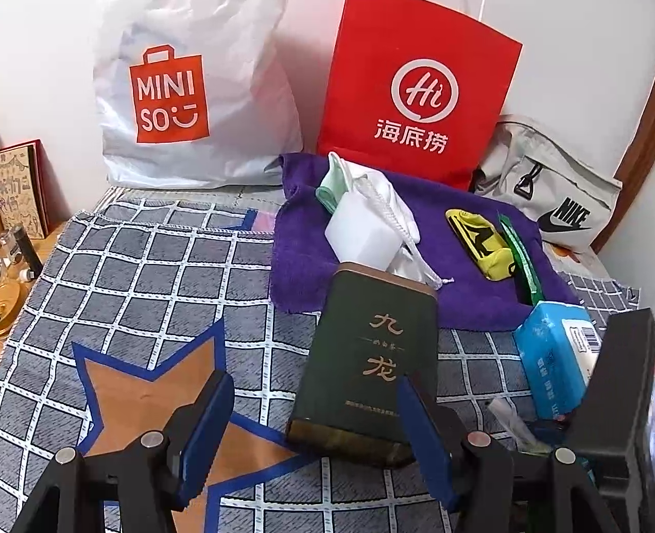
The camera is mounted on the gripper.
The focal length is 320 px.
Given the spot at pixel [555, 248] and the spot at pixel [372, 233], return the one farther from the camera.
the spot at pixel [555, 248]

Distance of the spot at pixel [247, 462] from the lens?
16.7 cm

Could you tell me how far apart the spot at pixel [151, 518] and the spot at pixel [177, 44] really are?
31.7 cm

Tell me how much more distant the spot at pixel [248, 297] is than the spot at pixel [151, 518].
21.8 cm

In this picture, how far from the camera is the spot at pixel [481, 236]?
37.2 cm

